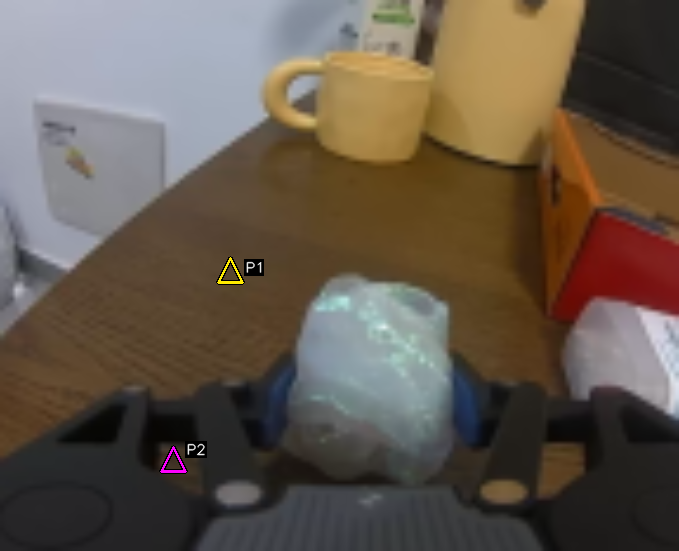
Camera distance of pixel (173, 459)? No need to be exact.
6 inches
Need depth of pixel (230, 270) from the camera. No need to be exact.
9 inches
